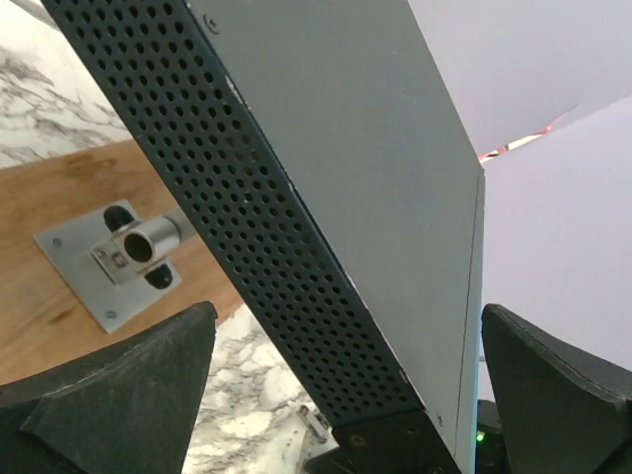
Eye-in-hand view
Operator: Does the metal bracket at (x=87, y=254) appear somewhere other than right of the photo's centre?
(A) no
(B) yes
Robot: B
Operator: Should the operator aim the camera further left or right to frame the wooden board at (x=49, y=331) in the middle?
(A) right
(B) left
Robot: B
